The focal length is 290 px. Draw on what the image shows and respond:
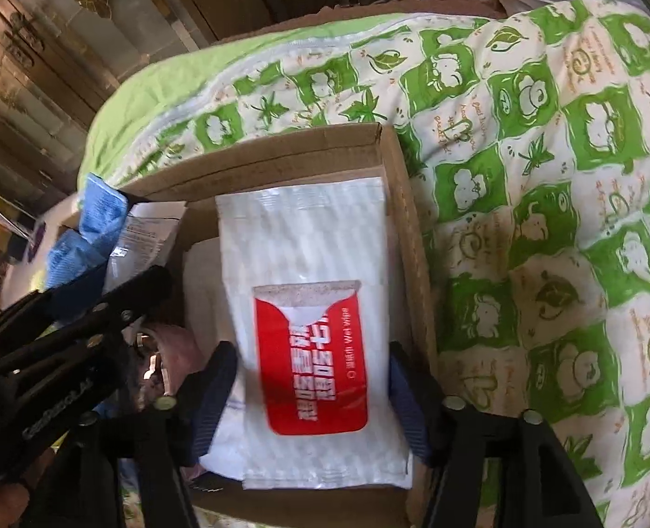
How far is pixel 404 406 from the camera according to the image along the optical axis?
0.286 ft

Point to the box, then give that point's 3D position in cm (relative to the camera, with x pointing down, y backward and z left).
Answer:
(411,255), at (-0.4, -11.5, -3.6)

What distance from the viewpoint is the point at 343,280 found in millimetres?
108

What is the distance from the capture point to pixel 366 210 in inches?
4.60

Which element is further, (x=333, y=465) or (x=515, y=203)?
(x=515, y=203)

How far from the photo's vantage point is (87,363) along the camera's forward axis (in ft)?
0.207

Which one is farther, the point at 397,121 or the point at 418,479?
the point at 397,121

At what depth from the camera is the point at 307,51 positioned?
0.163m

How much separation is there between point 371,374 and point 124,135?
1.098 feet

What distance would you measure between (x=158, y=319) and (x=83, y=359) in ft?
0.283

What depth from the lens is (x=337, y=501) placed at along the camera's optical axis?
4.44 inches

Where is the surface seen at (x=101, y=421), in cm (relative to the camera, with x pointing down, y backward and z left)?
(4.7, -5.5, 6.5)

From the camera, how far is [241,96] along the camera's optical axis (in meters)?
0.189

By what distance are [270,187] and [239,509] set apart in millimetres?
197

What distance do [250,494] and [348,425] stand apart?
8.9 centimetres

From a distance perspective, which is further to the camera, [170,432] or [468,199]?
[468,199]

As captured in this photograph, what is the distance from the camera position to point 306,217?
116mm

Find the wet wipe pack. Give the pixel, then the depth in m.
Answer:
[308, 330], 0.103 m

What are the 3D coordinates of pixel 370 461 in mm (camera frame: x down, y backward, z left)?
(84, -99, -21)
